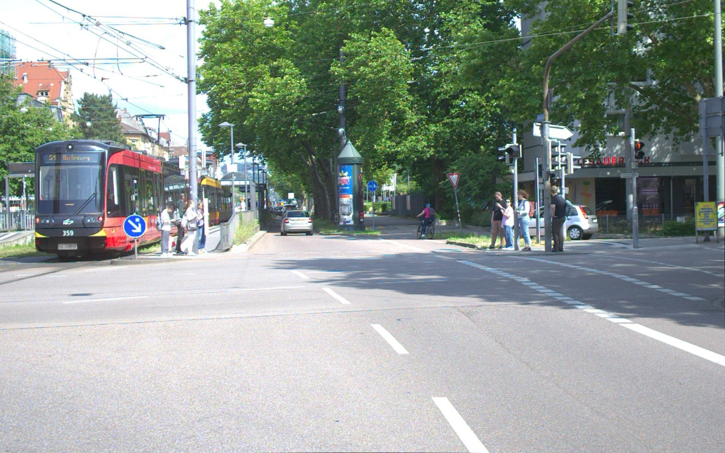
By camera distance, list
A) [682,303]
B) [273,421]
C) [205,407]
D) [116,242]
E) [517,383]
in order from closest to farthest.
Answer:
[273,421]
[205,407]
[517,383]
[682,303]
[116,242]

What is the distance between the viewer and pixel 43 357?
43.8 ft

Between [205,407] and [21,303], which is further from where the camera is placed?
[21,303]

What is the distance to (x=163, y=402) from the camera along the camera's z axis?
10384mm

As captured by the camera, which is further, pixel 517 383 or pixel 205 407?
pixel 517 383

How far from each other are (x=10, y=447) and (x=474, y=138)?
71.4 m

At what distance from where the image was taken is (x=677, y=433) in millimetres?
9058

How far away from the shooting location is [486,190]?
68457mm

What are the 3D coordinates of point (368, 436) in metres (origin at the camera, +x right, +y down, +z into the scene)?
(0.06, 1.47, 8.92)

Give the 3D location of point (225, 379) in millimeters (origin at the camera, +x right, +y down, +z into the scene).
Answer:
(-1210, 1418, 11669)

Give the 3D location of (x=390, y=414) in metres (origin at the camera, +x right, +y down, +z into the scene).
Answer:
(0.23, 1.46, 9.84)

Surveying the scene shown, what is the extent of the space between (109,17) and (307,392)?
29.5m

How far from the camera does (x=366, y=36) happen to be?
250 ft

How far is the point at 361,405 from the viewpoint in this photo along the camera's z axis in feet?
33.9

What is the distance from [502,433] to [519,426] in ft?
0.96

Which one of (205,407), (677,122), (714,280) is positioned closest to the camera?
(205,407)

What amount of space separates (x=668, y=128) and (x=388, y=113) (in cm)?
1775

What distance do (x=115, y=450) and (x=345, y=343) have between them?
6.25 m

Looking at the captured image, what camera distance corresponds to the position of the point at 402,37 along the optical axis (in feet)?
241

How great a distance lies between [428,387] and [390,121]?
220 ft

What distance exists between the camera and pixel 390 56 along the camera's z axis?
76.0 m

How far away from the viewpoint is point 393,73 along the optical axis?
241 feet

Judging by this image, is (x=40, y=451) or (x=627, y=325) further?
(x=627, y=325)
